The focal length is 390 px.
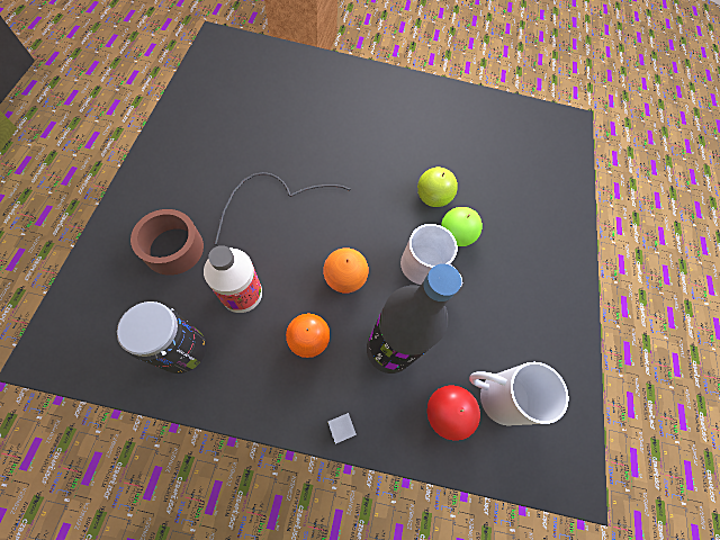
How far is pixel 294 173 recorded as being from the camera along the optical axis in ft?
2.402

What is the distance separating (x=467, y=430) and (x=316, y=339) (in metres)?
0.240

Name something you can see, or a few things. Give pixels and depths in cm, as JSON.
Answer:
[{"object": "jar", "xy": [161, 338], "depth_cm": 46.0}, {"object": "mug", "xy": [530, 394], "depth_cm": 59.6}]

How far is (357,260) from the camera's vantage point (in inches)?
23.75

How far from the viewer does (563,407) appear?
505 millimetres

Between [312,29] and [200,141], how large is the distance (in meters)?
1.021

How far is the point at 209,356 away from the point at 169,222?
0.234m

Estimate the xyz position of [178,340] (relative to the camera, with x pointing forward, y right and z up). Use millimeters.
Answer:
(480, -224, -87)

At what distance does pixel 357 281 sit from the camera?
603mm

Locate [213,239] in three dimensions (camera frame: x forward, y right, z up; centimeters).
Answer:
(66.6, -25.1, 5.3)

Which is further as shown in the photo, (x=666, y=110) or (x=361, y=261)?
(x=666, y=110)

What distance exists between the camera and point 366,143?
77.6 cm

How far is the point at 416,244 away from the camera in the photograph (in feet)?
2.249

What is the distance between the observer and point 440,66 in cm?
184.2

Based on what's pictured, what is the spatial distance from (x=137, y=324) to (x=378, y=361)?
0.315 metres

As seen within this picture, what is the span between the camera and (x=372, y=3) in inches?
77.86

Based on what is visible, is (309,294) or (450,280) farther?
(309,294)

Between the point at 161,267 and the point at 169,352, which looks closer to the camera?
the point at 169,352
